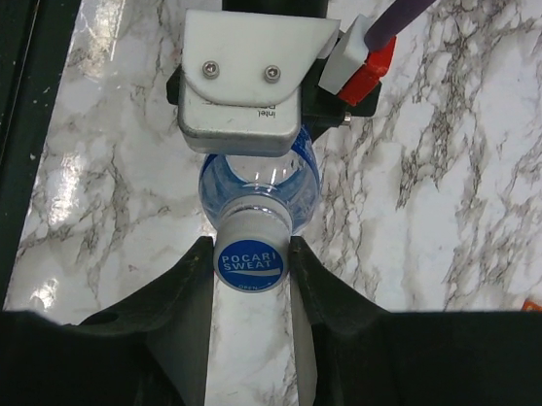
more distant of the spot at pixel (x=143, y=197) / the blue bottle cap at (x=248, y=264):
spot at pixel (x=143, y=197)
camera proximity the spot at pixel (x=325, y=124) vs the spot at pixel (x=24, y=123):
spot at pixel (x=325, y=124)
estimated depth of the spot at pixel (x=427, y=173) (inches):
17.6
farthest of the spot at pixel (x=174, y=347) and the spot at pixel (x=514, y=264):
spot at pixel (x=514, y=264)
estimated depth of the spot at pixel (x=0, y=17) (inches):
13.0
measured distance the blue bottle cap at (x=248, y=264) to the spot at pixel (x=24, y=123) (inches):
12.9
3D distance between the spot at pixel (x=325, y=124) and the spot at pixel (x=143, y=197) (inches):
11.4
